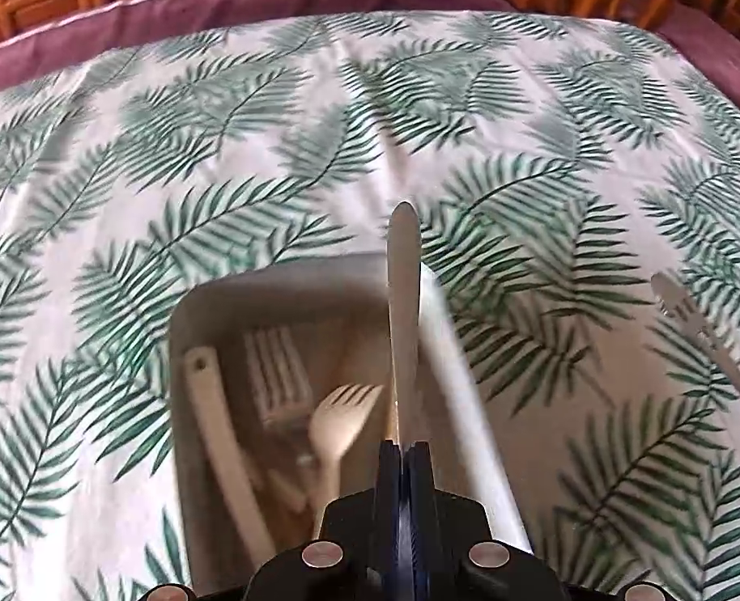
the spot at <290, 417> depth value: 0.238 m
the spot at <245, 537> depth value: 0.179 m
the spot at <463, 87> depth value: 0.426 m
